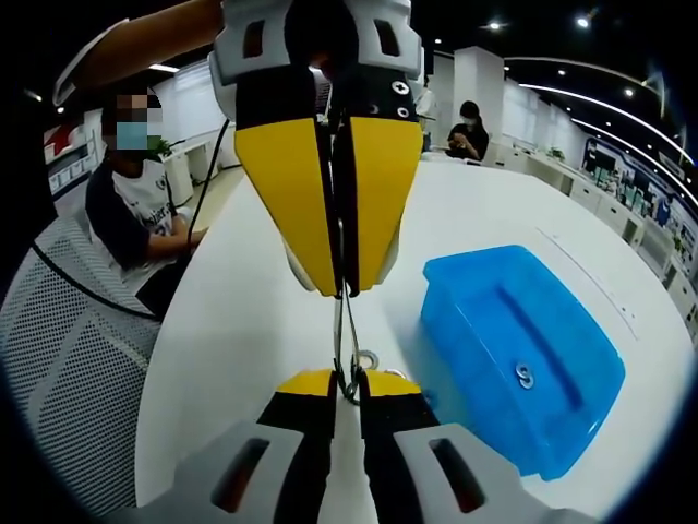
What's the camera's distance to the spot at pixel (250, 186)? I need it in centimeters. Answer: Approx. 47.2 centimeters.
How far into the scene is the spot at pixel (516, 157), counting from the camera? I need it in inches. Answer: Approx. 86.9 inches.
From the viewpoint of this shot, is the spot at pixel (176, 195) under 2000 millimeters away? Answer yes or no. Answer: No.
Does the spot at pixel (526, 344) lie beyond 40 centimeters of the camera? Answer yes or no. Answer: No.
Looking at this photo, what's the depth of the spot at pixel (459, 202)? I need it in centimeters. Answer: Approx. 39.1 centimeters.
